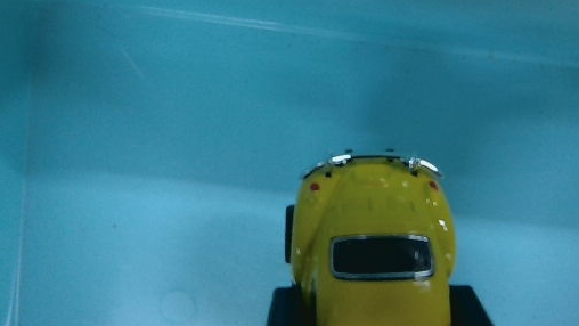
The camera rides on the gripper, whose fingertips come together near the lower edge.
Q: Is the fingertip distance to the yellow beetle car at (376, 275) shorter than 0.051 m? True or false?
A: true
